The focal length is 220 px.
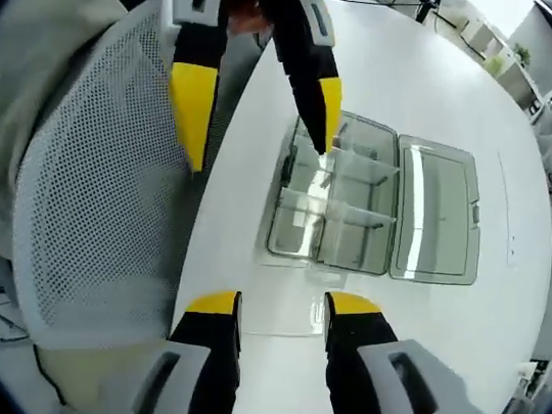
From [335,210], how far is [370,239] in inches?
2.58

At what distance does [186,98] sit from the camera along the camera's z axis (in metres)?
0.073

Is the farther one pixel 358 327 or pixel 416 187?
pixel 416 187

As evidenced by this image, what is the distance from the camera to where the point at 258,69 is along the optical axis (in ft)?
0.907

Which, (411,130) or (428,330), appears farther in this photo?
(411,130)

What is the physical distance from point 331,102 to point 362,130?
13.1 cm

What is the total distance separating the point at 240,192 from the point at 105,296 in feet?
0.588

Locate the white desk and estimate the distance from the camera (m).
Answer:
(422,81), 0.309 m

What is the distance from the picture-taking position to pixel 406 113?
280 mm

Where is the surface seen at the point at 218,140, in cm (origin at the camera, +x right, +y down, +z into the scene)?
(-7.2, -8.3, 25.4)

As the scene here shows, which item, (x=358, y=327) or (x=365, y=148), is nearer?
(x=358, y=327)

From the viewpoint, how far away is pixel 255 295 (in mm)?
209

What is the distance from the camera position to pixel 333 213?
0.203 meters

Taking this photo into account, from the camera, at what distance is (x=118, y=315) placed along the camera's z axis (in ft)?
0.484

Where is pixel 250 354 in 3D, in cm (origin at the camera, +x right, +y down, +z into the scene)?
(-2.7, 16.0, 19.3)

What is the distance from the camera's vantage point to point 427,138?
273mm

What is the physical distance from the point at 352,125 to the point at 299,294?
0.647 ft

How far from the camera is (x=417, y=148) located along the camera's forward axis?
8.39 inches
